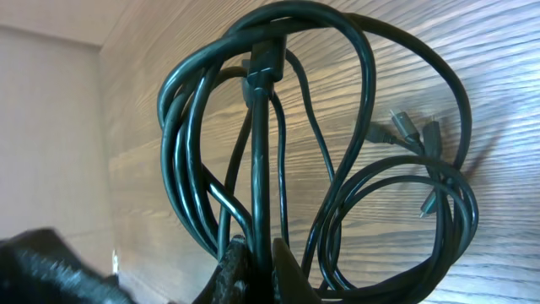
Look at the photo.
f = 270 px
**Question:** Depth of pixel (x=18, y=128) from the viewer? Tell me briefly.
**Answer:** The z-distance from the camera to pixel (x=18, y=128) is 31.4 inches.

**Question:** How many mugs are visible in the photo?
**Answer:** None

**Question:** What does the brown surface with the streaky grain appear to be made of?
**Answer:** Wood or a wood-look material

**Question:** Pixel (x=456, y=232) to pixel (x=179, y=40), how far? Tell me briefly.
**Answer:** The straight-line distance between pixel (x=456, y=232) and pixel (x=179, y=40) is 20.4 inches.

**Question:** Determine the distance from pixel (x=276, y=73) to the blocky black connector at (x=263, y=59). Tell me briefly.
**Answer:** The distance of pixel (x=276, y=73) from the blocky black connector at (x=263, y=59) is about 0.2 inches.

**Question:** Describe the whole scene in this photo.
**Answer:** Dark cables are looped into coils, with one bundle held up close to the camera and other loops to its right. Several small connectors are visible among them. Behind them is a brown surface with streaky grain, a pale area lies at the left, and a dark, blurry shape fills the lower left corner.

